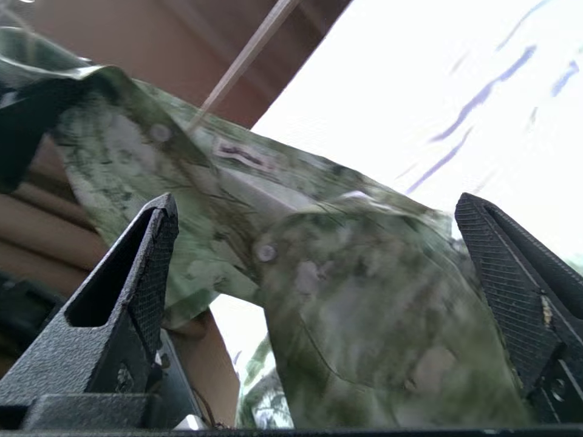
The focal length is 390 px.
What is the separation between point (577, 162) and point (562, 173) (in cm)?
1.6

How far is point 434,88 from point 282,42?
3.692 ft

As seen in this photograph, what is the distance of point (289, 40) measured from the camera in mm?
1524

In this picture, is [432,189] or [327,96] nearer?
[432,189]

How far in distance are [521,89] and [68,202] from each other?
136.6 cm

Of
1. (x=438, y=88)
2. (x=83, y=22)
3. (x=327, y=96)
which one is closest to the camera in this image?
(x=438, y=88)

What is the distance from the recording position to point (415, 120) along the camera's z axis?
1.764 feet

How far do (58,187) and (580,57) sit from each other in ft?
4.646

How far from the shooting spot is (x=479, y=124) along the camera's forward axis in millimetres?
465

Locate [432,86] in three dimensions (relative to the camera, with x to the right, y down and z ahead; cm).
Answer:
(19.8, -18.7, 54.9)

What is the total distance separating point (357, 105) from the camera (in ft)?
2.135

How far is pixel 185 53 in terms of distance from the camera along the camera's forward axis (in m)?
1.400

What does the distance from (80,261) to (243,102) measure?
85.6 centimetres

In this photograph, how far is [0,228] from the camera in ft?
3.888

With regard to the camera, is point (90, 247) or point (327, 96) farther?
point (90, 247)

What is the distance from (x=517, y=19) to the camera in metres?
0.502

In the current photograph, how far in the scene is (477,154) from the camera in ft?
1.461

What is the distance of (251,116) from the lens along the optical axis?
5.323ft

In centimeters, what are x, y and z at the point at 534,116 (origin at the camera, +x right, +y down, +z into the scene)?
(26.4, -11.1, 42.1)

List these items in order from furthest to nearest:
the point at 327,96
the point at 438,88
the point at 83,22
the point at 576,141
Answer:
the point at 83,22
the point at 327,96
the point at 438,88
the point at 576,141

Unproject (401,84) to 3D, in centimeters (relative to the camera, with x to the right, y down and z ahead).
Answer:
(16.8, -20.7, 59.9)

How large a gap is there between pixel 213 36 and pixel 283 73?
0.319 m

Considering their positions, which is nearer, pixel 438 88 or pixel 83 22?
pixel 438 88
